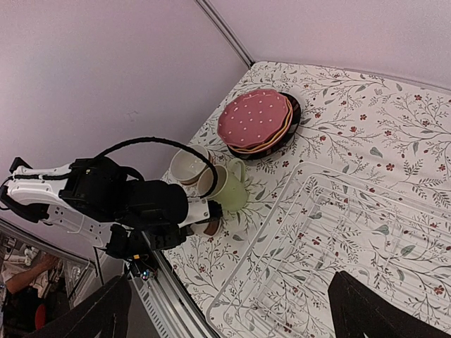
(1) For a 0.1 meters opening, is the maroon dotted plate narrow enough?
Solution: no
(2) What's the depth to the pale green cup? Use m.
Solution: 0.493 meters
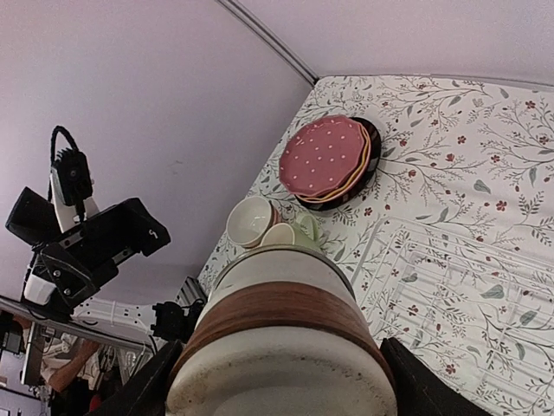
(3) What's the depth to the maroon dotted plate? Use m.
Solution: 0.587 meters
